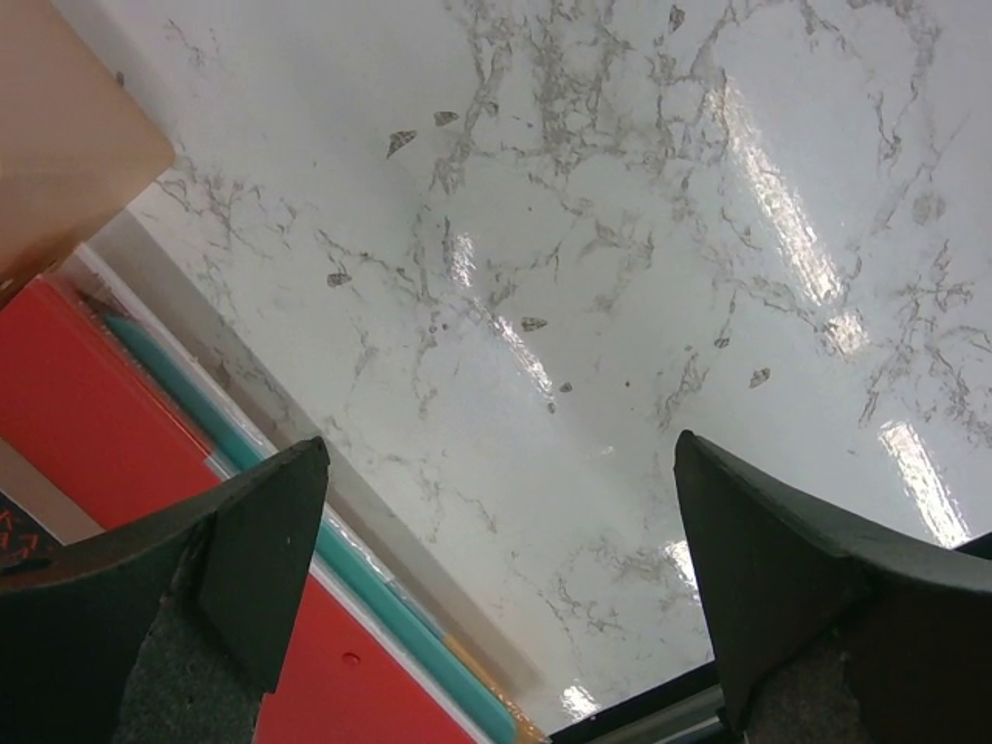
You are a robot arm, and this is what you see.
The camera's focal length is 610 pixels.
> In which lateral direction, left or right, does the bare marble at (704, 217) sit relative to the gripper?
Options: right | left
right
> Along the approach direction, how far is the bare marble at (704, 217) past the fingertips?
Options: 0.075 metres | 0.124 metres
0.124 metres
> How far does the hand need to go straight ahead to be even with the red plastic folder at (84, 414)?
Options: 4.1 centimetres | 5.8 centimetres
5.8 centimetres
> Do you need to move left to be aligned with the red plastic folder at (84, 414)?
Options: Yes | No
Yes
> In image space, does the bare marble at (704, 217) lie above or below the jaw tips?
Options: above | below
above
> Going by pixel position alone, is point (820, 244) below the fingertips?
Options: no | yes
no
